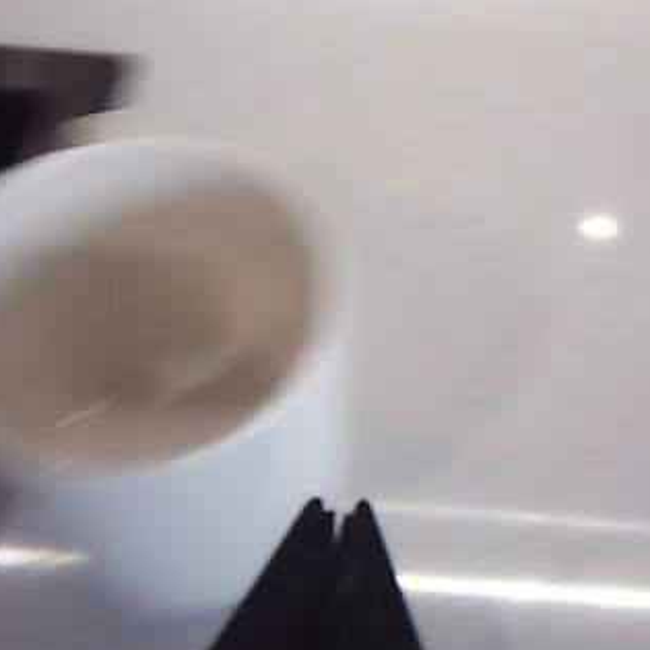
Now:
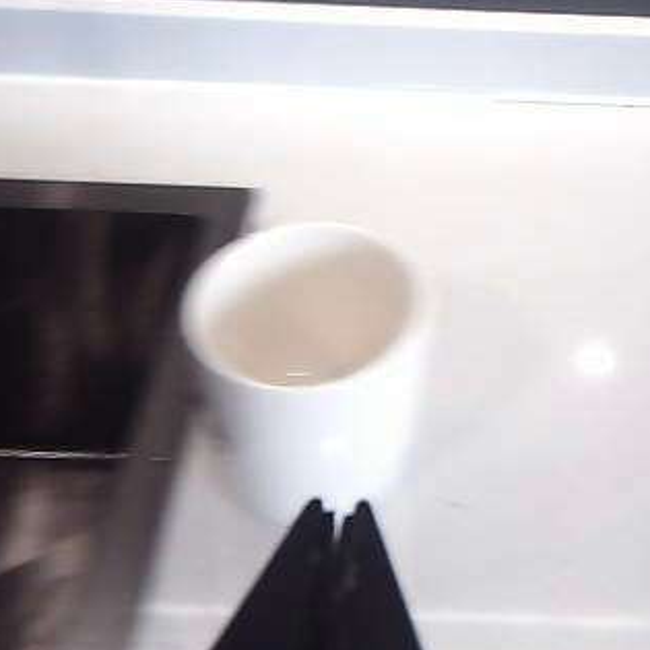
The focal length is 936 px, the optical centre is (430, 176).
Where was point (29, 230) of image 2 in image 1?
out of view
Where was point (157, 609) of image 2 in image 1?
out of view
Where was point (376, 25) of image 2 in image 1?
out of view
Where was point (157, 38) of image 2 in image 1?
out of view
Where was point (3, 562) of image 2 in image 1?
out of view
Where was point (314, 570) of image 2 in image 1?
on the gripper
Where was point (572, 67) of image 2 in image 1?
out of view
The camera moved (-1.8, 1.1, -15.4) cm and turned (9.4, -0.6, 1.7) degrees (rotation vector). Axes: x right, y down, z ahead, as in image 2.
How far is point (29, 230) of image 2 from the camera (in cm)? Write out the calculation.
In image 1: out of view, so can't triangulate
Estimated depth ≈ 48.7 cm
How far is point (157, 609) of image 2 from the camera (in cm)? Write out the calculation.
In image 1: out of view, so can't triangulate
Estimated depth ≈ 34.3 cm
